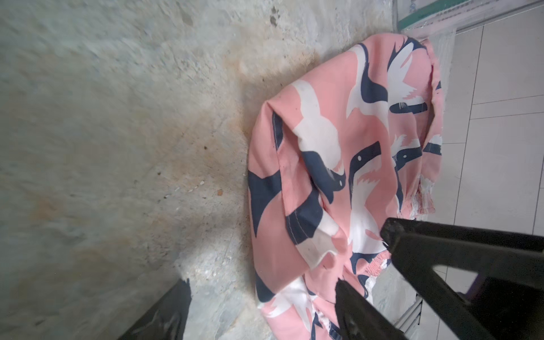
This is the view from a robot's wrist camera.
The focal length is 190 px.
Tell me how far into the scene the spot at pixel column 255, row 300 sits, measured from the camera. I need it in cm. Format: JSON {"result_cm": 13.4}
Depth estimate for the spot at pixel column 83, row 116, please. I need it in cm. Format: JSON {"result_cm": 7.3}
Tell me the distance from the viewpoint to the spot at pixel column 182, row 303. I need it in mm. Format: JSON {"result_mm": 83}
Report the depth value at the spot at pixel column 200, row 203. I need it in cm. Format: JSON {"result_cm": 10.4}
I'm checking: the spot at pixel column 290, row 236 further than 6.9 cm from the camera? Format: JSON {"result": true}
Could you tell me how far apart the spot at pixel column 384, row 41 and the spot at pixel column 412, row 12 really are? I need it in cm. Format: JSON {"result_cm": 9.5}
